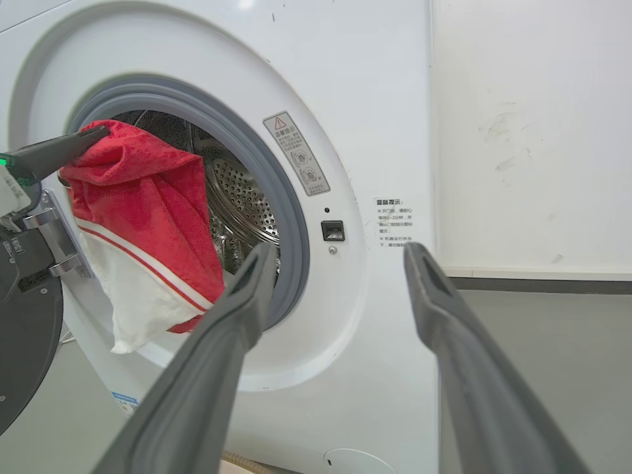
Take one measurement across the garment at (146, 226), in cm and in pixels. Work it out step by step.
Real span ≈ 12.5 cm
Endpoints: (81, 245), (207, 209)
Span in the image = √((207 − 81)² + (245 − 209)²) = 131 px
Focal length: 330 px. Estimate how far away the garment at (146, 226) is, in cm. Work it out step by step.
Depth = focal length × real span / span in the image = 330 × 12.5 / 131 = 31.5 cm
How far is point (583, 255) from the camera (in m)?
0.81
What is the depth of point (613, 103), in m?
0.65
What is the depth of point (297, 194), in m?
0.33
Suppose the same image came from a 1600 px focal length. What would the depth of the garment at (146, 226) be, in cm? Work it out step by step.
Depth = focal length × real span / span in the image = 1600 × 12.5 / 131 = 152.7 cm
